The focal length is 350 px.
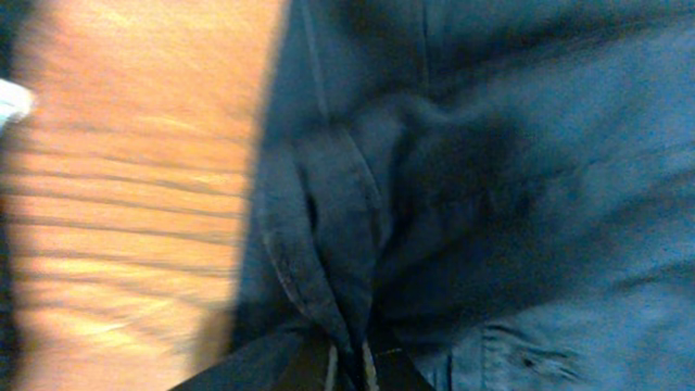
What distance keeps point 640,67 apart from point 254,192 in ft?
0.541

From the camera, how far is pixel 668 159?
0.478ft

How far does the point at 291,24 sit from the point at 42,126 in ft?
0.366

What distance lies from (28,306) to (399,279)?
0.481 ft

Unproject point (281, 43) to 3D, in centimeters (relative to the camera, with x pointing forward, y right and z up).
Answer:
(14.5, -2.9, 6.3)

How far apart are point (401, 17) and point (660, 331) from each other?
16.6 centimetres

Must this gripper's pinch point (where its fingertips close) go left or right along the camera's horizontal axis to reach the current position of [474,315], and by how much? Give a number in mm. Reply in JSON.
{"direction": "right", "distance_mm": 50}

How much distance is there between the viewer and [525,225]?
0.143 meters

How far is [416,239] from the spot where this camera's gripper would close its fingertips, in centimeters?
5.4

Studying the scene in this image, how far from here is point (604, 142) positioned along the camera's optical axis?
0.146 metres

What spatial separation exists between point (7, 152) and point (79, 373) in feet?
0.309

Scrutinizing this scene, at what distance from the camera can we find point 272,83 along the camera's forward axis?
14.4 centimetres

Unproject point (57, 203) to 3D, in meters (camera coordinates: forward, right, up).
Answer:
(0.142, -0.120, -0.003)

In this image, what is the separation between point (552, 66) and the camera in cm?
14.3

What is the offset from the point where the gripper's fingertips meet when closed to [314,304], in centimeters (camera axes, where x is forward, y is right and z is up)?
(2.9, -1.2, -0.4)

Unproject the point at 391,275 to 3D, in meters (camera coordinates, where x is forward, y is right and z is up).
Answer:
(0.134, 0.015, -0.030)

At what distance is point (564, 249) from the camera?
143mm

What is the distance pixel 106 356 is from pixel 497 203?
0.167m

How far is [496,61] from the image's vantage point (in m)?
0.147

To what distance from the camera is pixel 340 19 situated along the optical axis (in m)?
0.147

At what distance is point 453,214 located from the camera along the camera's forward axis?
14.2cm

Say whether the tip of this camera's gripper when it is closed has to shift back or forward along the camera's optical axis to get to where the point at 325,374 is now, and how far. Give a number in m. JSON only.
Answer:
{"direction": "back", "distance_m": 0.033}
